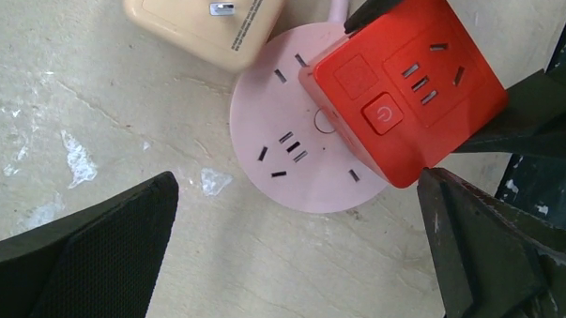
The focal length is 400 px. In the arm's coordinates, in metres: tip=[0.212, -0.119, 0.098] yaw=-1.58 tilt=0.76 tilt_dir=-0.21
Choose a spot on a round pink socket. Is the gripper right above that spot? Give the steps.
Round pink socket: at (298, 163)
Spot straight below the gripper: (288, 146)
Gap right in the picture ~ 0.005 m
Gap up in the picture ~ -0.009 m
Picture right, in the arm's axes = (cos(yaw), sin(yaw)) = (cos(-1.58), sin(-1.58)) = (-0.009, -1.000)
Picture up, in the arm's axes = (-sin(yaw), cos(yaw)) = (1.000, -0.009)
Move = gap right * picture right + gap up * picture up = 0.005 * (-0.009, -1.000) + (-0.009) * (1.000, -0.009) = (-0.009, -0.005) m
Goal = tip + move = (0.212, -0.119) + (-0.009, -0.005) = (0.203, -0.124) m
Length of the move = sqrt((-0.009)**2 + (-0.005)**2) = 0.010 m
Lined up (within 0.02 m)? 0.010 < 0.02, so yes
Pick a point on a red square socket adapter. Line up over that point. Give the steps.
Red square socket adapter: at (406, 92)
Spot straight below the gripper: (288, 146)
Gap right in the picture ~ 0.039 m
Gap up in the picture ~ 0.031 m
Picture right, in the arm's axes = (cos(yaw), sin(yaw)) = (cos(-1.58), sin(-1.58)) = (-0.009, -1.000)
Picture up, in the arm's axes = (-sin(yaw), cos(yaw)) = (1.000, -0.009)
Move = gap right * picture right + gap up * picture up = 0.039 * (-0.009, -1.000) + 0.031 * (1.000, -0.009) = (0.031, -0.039) m
Goal = tip + move = (0.212, -0.119) + (0.031, -0.039) = (0.243, -0.158) m
Length of the move = sqrt(0.031**2 + (-0.039)**2) = 0.050 m
Lined up before the move (within 0.02 m)? 0.050 >= 0.02, so no
